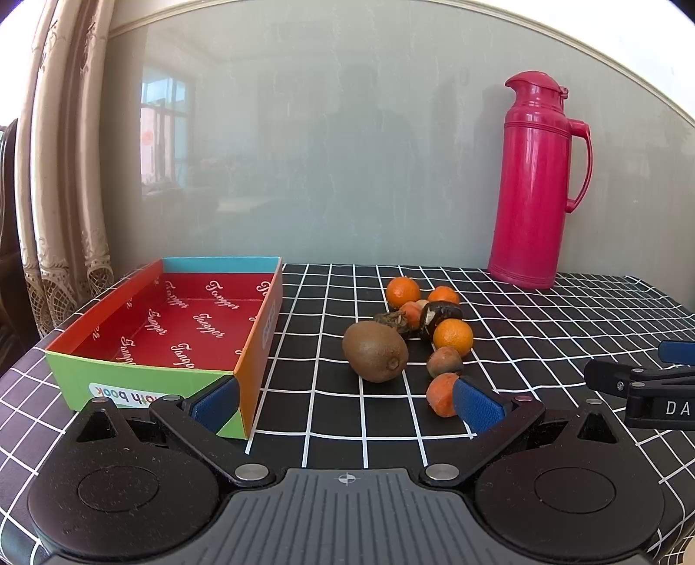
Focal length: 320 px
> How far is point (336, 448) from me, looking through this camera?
7.9 inches.
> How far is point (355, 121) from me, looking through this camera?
20.1 inches.
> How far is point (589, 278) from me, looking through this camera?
22.5 inches.
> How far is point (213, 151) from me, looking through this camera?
20.6 inches.
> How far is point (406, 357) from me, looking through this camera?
10.4 inches.
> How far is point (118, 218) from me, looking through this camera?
21.9 inches.
